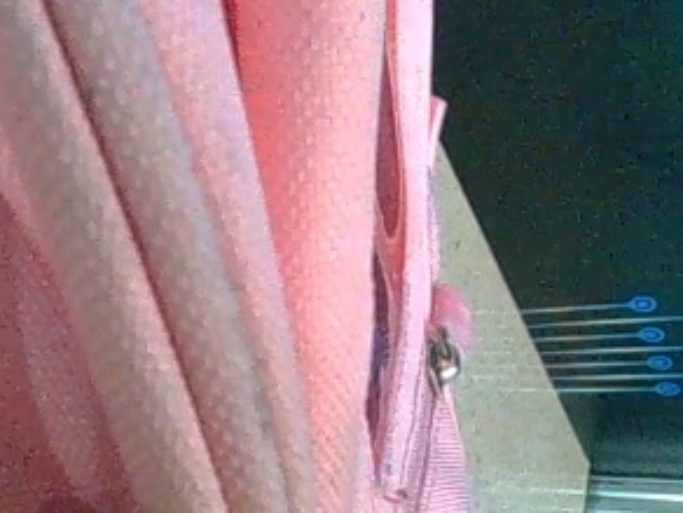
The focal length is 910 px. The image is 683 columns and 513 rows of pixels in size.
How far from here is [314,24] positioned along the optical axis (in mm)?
83

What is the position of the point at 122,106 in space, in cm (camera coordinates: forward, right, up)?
(6.0, -1.5, 1.0)

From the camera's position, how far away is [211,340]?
6.4 cm

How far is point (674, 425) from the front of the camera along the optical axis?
0.753 metres

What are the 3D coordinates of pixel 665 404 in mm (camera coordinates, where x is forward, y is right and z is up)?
(732, 255, -117)

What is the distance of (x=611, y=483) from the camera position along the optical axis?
33.33 inches

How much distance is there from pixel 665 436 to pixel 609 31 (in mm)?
418

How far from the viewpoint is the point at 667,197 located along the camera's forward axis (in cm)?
55.7

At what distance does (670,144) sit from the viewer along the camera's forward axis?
0.524 metres

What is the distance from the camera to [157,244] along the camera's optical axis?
62mm

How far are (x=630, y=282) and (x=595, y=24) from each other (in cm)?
21.3

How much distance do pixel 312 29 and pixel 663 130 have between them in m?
0.470

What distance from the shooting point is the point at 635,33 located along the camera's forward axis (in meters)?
0.473

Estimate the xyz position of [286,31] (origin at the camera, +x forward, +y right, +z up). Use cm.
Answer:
(8.3, -0.5, 2.0)

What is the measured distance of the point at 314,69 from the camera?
8.3cm

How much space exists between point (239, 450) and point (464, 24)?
45.3cm

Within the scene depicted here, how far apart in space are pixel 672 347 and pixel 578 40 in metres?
0.283
